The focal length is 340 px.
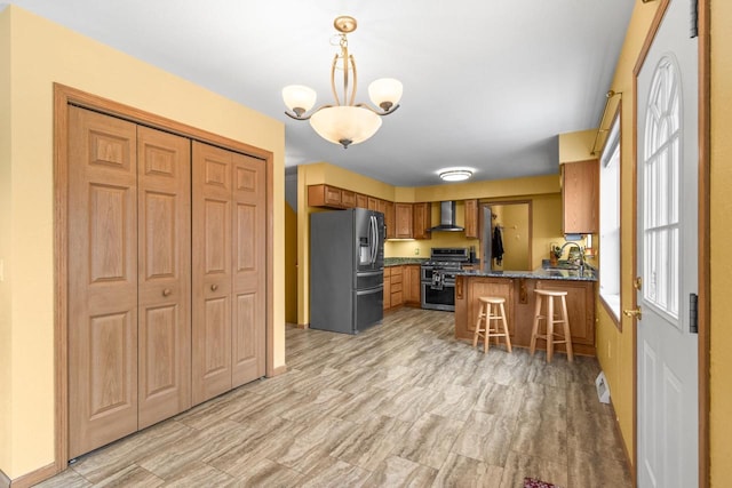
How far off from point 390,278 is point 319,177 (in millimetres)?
2384

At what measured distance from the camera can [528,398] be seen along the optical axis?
274 centimetres

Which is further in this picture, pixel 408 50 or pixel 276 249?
pixel 276 249

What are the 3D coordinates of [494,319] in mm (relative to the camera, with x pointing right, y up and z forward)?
(1518, -890, 4062)

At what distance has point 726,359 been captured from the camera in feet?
2.59

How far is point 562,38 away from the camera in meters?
2.05

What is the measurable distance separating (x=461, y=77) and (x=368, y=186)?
12.2ft

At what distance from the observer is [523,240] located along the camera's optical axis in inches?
335

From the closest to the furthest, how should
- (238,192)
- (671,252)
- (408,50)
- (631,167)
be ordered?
1. (671,252)
2. (631,167)
3. (408,50)
4. (238,192)

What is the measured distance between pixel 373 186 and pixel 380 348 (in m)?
3.18

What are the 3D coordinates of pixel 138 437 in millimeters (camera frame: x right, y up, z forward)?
(-1464, -1246, 2221)

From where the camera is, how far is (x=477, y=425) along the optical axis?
92.1 inches

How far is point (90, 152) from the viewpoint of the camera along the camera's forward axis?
2.05 m

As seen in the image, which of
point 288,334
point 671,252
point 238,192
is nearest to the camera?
point 671,252

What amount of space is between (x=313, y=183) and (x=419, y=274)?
9.84 ft

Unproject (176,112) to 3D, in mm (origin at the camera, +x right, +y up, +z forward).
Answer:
(-1373, 954, 2498)

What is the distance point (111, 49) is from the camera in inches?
84.4

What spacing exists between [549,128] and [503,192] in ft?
9.01

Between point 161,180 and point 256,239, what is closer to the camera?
point 161,180

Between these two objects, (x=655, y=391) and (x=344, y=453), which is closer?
(x=655, y=391)

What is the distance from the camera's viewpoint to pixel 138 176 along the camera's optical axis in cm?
226

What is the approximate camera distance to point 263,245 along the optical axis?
10.4 feet

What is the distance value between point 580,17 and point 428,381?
2.84 meters
